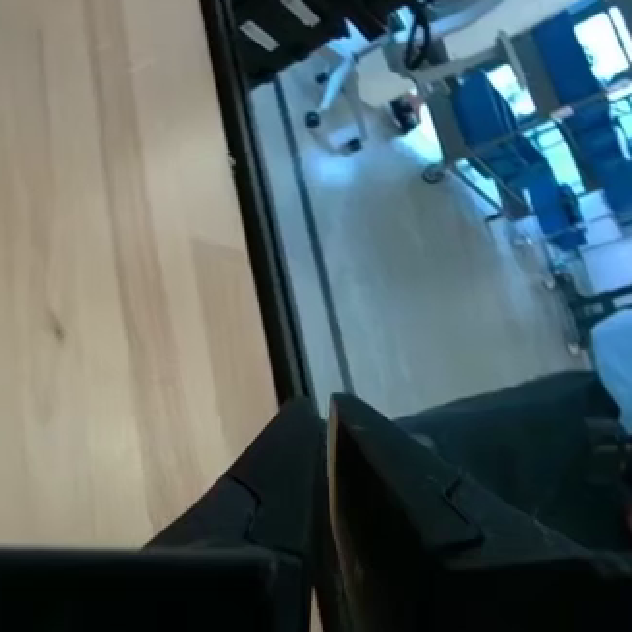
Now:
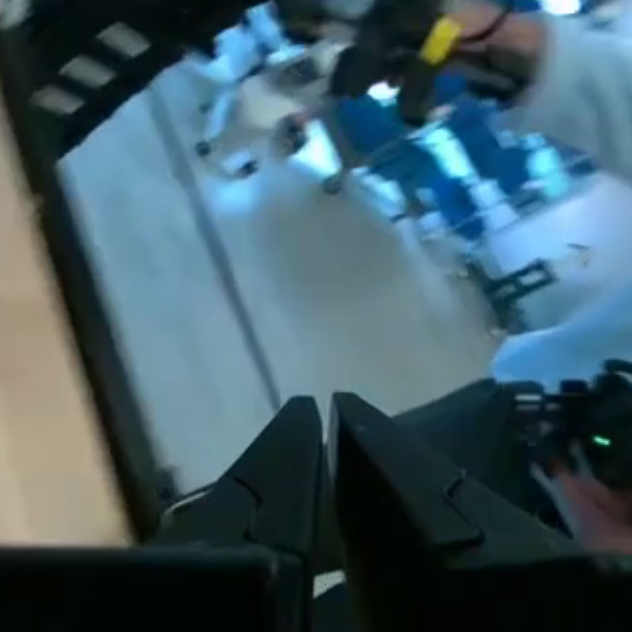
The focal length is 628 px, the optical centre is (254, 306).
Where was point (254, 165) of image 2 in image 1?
[359, 142]
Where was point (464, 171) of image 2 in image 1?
[572, 178]
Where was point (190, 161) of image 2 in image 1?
[296, 130]
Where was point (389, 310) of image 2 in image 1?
[469, 309]
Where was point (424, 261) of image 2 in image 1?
[512, 266]
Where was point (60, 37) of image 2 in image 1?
[245, 1]
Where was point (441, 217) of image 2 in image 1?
[537, 223]
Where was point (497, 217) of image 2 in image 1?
[598, 232]
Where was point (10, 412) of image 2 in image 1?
[213, 345]
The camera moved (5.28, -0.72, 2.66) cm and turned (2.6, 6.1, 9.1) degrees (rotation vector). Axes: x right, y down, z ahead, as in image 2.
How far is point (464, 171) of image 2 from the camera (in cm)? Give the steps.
Same point in image 1: (572, 178)
Lens distortion: small
Without the rotation = (572, 178) rotated by (-2.6, -6.1, -9.1) degrees = (469, 171)
Parallax in x = 469 - 464 = 5 px, too small to triangulate
Estimated depth ≈ 381.0 cm
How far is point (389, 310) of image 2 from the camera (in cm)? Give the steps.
Same point in image 1: (469, 309)
Lens distortion: small
Without the rotation = (469, 309) rotated by (-2.6, -6.1, -9.1) degrees = (397, 309)
Parallax in x = 397 - 389 = 8 px, too small to triangulate
Estimated depth ≈ 326.1 cm
